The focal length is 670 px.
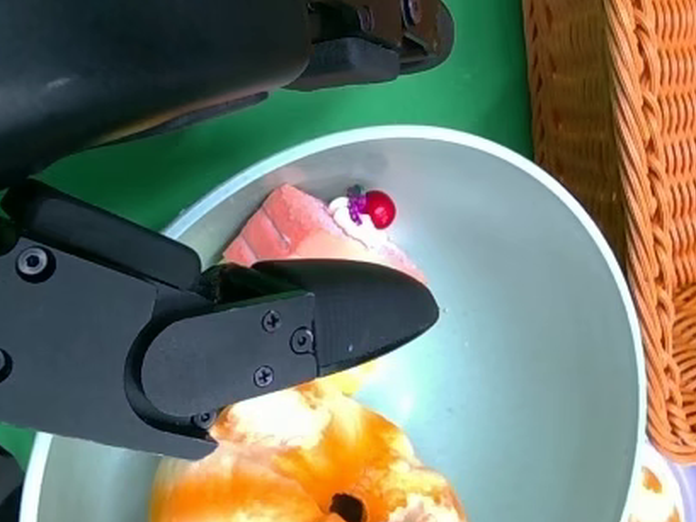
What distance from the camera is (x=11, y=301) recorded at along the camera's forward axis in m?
0.094

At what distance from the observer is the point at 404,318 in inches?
6.05

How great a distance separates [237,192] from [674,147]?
279 millimetres

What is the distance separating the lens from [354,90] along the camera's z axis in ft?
0.921

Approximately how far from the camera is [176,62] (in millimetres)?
82

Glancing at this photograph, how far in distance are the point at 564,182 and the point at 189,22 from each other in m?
0.253

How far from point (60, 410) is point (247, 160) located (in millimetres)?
174

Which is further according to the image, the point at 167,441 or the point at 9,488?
the point at 9,488

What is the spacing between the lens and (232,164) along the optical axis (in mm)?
261

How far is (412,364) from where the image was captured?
0.296 metres

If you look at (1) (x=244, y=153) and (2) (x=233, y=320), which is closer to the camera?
(2) (x=233, y=320)

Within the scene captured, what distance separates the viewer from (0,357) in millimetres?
96

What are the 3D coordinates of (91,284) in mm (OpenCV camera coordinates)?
(-40, 4, 102)

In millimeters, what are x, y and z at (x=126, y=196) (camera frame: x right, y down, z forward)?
(-82, -24, 244)

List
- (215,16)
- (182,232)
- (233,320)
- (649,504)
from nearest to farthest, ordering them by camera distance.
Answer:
1. (215,16)
2. (233,320)
3. (182,232)
4. (649,504)

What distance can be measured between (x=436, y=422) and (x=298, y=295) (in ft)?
0.610

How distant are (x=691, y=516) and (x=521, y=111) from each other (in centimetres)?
26.6

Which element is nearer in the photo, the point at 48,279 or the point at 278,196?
the point at 48,279

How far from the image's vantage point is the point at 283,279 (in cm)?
13.5

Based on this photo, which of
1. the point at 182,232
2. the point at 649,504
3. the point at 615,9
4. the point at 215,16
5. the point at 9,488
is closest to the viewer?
the point at 215,16

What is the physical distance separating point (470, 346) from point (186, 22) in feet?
0.748

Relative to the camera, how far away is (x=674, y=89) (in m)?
0.357

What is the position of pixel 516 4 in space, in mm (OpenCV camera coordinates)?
(79, -120, 313)
